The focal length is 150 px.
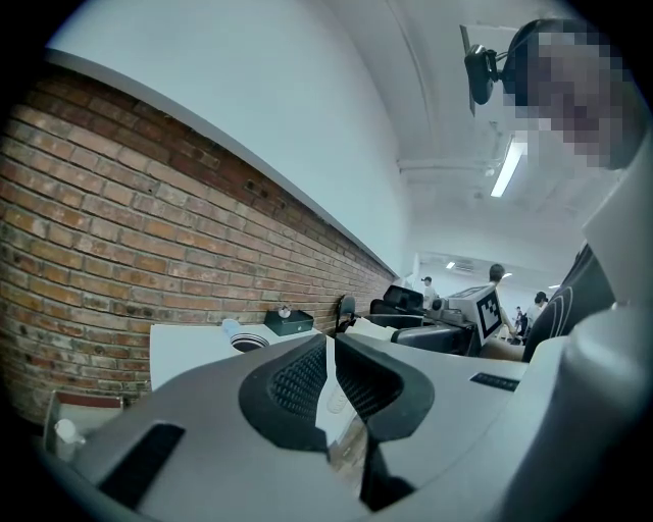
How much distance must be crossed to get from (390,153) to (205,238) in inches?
76.07

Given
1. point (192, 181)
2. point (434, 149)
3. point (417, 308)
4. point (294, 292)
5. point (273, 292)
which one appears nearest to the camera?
point (192, 181)

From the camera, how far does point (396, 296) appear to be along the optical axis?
1.16 meters

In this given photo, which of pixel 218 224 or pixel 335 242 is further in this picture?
pixel 335 242

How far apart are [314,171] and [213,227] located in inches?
19.70

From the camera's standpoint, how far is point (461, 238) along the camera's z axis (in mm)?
2452

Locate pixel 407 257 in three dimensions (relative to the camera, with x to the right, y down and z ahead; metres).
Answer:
(1.685, -0.058, 3.015)

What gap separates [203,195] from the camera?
43.7cm

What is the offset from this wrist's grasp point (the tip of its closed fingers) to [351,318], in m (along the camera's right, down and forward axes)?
(0.235, 0.535, 1.369)

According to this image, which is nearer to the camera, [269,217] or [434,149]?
[269,217]

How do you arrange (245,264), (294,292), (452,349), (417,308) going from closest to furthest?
(452,349)
(245,264)
(294,292)
(417,308)

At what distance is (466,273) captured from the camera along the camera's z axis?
351.0cm

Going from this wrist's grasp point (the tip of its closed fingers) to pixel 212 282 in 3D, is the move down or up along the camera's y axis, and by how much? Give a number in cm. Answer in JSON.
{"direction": "down", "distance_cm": 3.5}

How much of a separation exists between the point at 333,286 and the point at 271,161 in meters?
0.96

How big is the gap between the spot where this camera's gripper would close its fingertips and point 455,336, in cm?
14.4

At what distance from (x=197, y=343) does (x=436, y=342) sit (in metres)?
0.63

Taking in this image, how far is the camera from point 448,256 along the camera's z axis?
2.65m

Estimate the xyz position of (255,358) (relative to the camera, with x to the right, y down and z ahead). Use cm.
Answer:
(-3.9, 5.3, 7.1)

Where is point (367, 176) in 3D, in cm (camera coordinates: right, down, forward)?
(31.8, -65.8, 110.4)

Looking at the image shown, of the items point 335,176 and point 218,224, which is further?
point 335,176

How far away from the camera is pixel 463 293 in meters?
0.19

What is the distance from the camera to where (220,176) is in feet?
1.53

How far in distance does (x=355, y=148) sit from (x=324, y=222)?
563 millimetres

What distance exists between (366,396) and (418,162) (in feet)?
7.67

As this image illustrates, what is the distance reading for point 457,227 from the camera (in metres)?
2.51

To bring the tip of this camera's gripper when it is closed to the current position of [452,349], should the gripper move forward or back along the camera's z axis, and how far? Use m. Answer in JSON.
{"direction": "forward", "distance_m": 0.022}

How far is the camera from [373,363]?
6.9 centimetres
